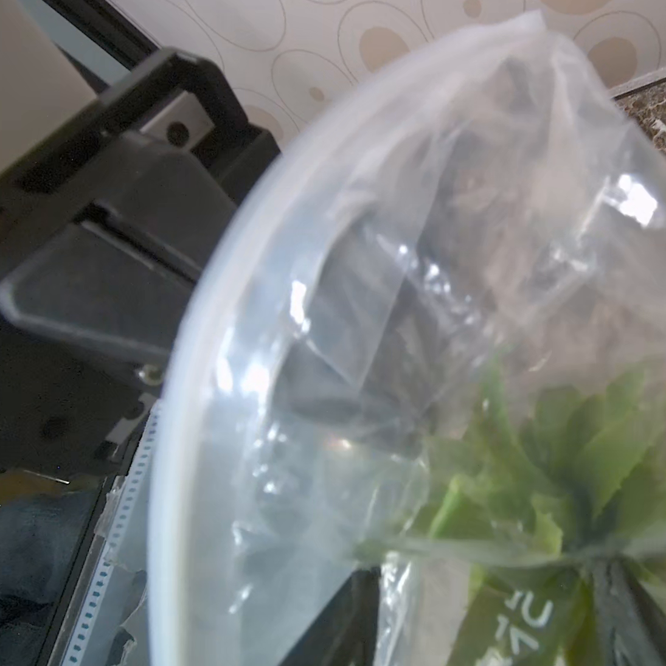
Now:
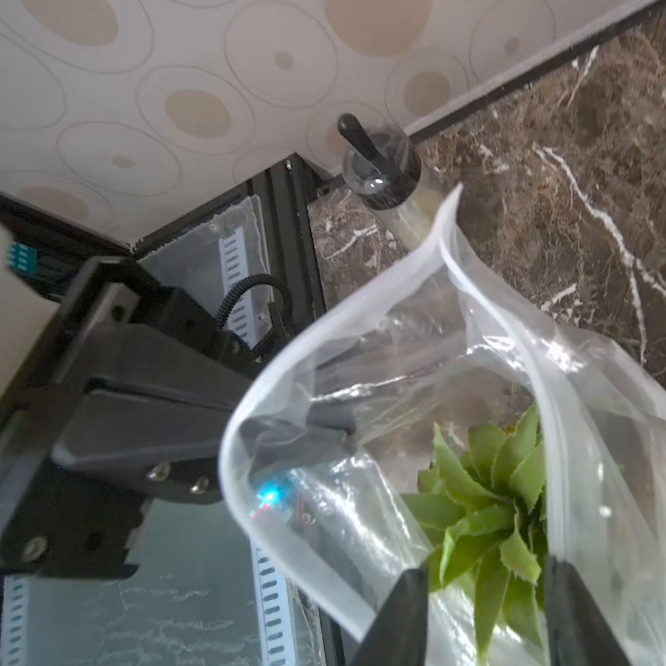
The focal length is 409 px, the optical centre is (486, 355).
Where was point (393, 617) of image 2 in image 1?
on the gripper
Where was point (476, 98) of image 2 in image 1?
[664, 76]
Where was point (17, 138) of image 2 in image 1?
[246, 58]
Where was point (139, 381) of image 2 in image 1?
moved
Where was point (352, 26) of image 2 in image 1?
out of view
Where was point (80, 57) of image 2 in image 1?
out of view
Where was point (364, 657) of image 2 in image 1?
on the gripper
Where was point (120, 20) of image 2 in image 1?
out of view
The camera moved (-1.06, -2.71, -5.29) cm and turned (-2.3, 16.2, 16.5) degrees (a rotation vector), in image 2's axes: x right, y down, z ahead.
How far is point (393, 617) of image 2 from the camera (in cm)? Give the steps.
Match in image 1: it moves with the camera, so can't triangulate
Depth ≈ 7.5 cm
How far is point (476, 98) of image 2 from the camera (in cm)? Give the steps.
Match in image 1: (664, 76)
Lens distortion: small, but non-square pixels can throw off triangulation
Depth ≈ 50.3 cm
